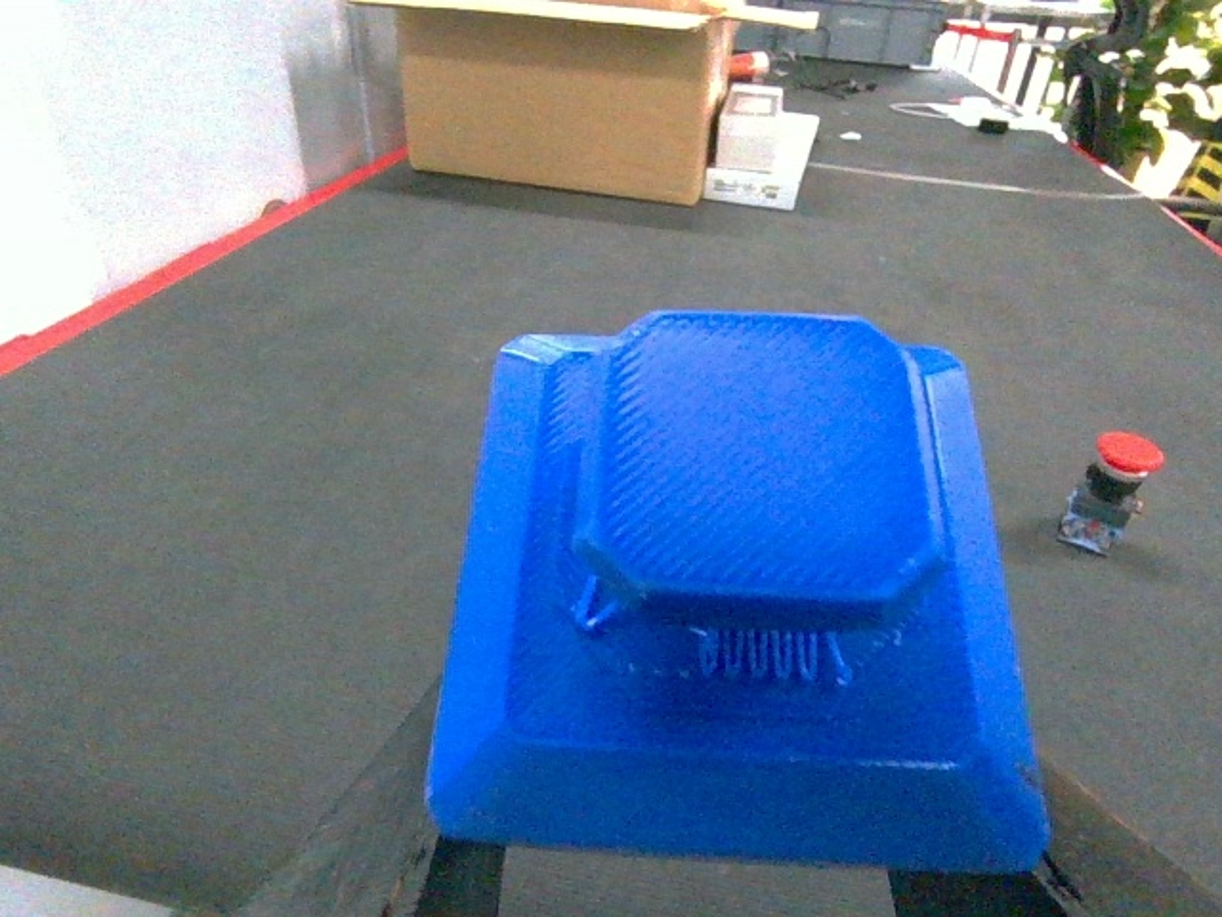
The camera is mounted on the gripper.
The width of the blue bin is 1.9 inches.
The blue bin is at a depth of 2.5 inches.
